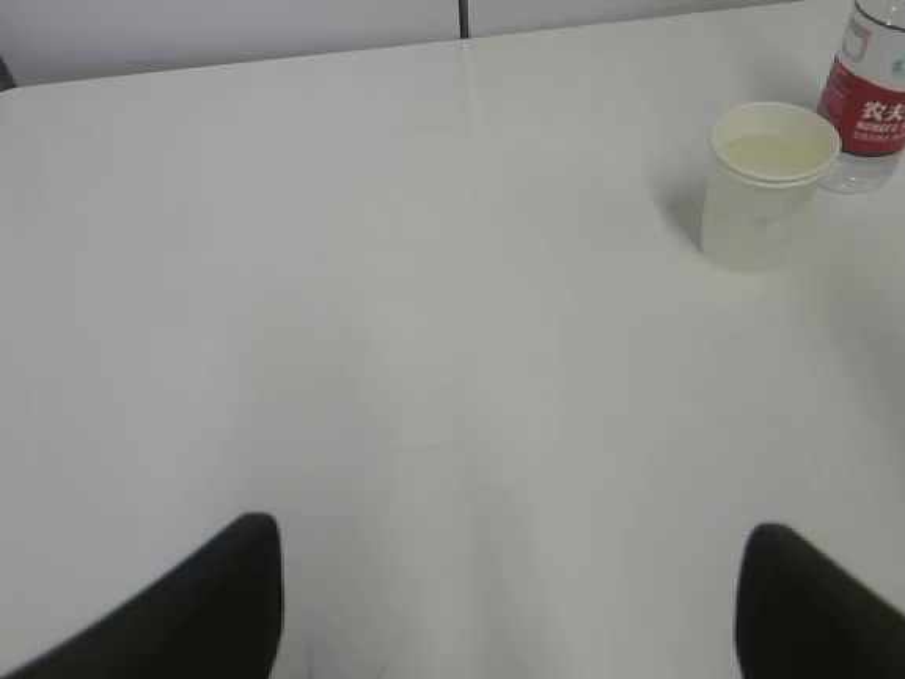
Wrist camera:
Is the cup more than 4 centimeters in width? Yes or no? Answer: yes
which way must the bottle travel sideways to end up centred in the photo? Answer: left
